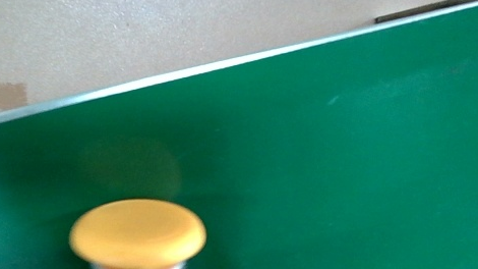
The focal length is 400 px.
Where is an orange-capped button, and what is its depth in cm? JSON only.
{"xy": [134, 237], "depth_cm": 11.1}
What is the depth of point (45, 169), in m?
0.123
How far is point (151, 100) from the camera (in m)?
0.123
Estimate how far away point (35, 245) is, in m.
0.129
